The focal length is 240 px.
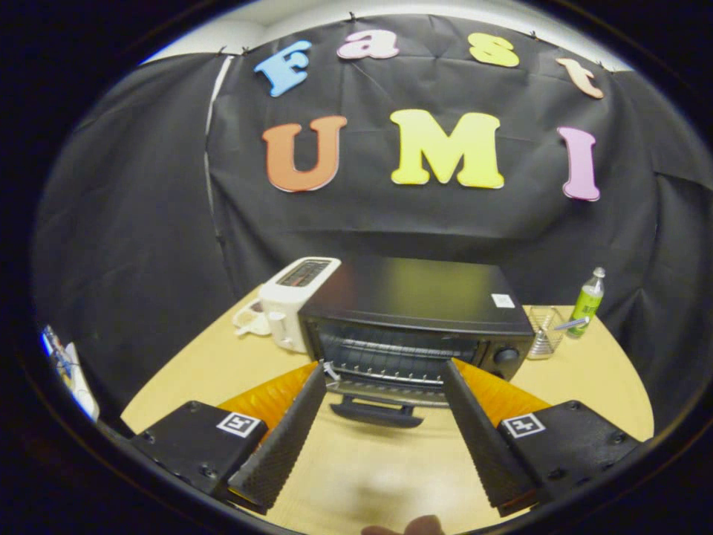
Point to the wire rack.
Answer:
(393,357)

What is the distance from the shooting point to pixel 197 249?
2.513ft

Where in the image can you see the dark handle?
(376, 412)

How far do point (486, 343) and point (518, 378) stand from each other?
0.21m

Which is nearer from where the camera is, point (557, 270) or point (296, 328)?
point (296, 328)

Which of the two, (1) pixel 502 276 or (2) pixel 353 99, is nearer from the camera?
(1) pixel 502 276

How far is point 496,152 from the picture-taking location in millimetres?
574

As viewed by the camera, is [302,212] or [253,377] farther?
[302,212]

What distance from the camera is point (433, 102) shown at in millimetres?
566

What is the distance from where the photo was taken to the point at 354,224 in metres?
0.77

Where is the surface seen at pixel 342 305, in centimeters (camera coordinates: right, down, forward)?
(-2.2, 6.4, 34.6)

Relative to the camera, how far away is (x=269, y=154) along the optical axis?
0.73m

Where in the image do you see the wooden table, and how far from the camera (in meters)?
(203,371), 0.408 meters

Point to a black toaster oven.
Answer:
[419, 297]

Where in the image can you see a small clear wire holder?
[547,331]

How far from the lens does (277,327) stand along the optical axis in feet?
1.51

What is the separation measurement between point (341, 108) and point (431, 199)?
482 millimetres

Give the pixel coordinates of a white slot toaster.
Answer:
(292, 297)

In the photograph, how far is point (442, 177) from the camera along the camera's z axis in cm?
65.4

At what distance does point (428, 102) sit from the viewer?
0.57 metres

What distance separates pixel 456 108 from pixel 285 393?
877 millimetres

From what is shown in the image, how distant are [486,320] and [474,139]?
2.155ft

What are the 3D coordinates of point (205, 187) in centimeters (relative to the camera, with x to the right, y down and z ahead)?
(-61.1, -35.6, 75.0)
